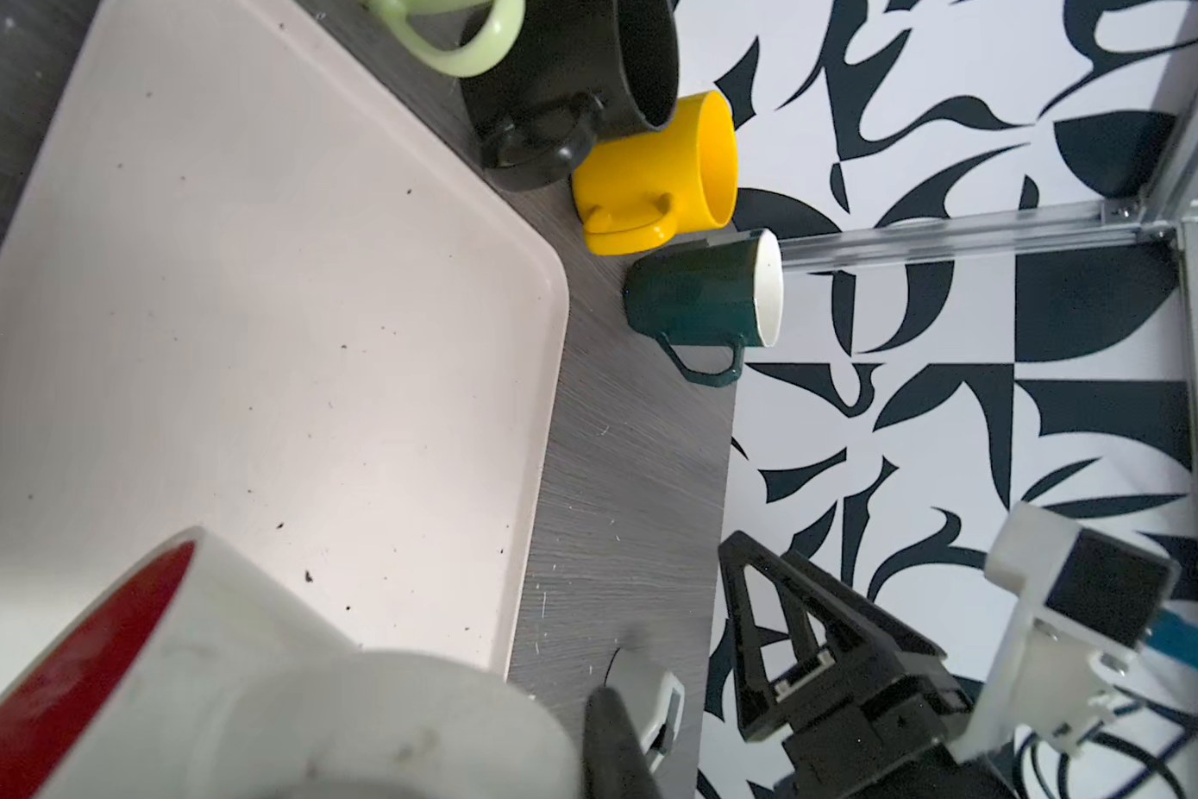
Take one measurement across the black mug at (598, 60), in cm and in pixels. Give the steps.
Physical size ≈ 12.4 cm
Edges: (469, 115), (676, 27)
Size in the image = √((676 − 469)² + (115 − 27)²) = 225 px
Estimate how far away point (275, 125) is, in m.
0.23
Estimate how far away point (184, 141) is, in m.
0.20
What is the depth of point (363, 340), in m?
0.27
